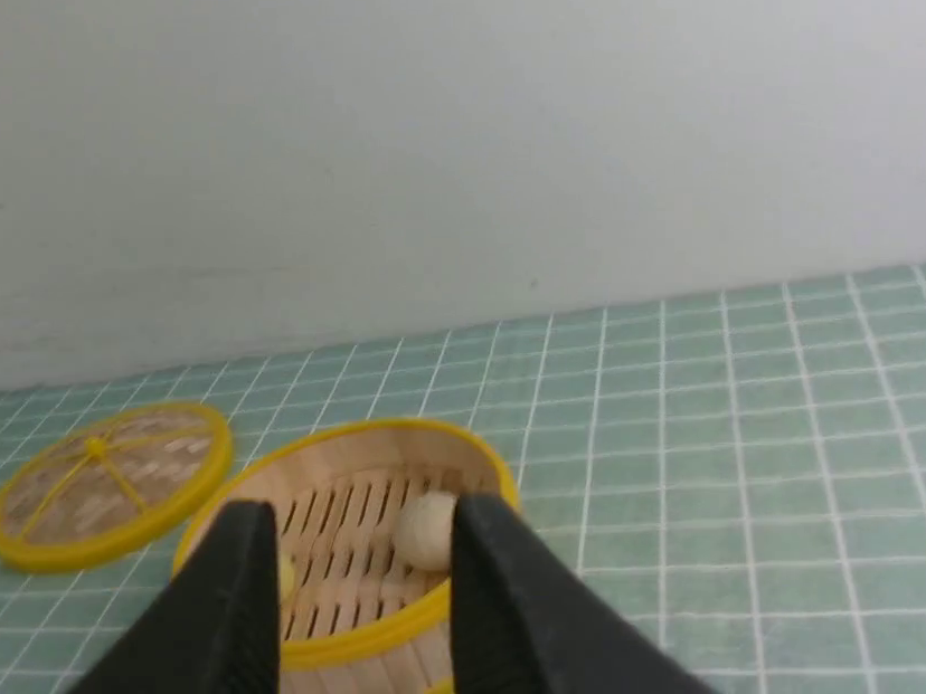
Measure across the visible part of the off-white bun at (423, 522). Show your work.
Physical size ≈ 5.0 cm
Edge pixels: (419, 571), (427, 492)
Size in the image = √((427 − 419)² + (571 − 492)²) = 79 px
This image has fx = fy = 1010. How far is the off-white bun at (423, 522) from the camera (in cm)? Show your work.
Distance from the camera = focal length × physical size / size in the image = 1010 × 5.0 / 79 = 63.9 cm
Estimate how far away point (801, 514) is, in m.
0.607
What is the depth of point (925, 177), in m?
0.779
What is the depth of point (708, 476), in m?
0.664
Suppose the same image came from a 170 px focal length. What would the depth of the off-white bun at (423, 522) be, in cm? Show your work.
Distance from the camera = focal length × physical size / size in the image = 170 × 5.0 / 79 = 10.8 cm
